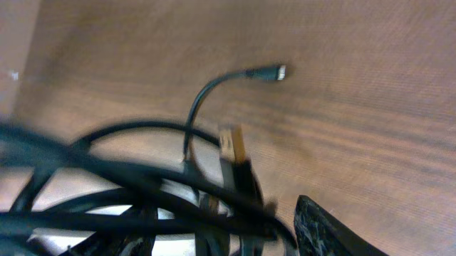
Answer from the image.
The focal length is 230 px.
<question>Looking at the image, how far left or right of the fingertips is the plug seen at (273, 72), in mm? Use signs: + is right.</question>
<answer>+48</answer>
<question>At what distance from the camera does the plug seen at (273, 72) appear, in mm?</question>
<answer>243</answer>
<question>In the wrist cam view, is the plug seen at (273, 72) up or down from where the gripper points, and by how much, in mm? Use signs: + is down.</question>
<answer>-23</answer>
